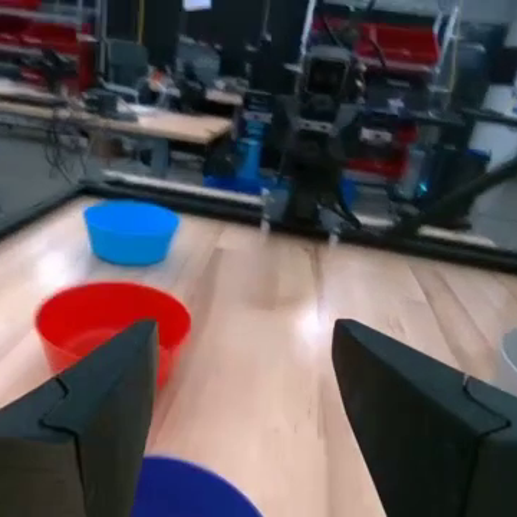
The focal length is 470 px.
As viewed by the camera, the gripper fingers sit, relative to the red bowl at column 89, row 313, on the right.
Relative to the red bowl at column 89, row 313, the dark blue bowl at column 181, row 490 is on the right in the image.
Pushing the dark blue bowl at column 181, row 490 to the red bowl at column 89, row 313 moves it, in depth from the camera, farther
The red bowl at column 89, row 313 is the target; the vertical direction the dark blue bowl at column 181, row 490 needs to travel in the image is up.
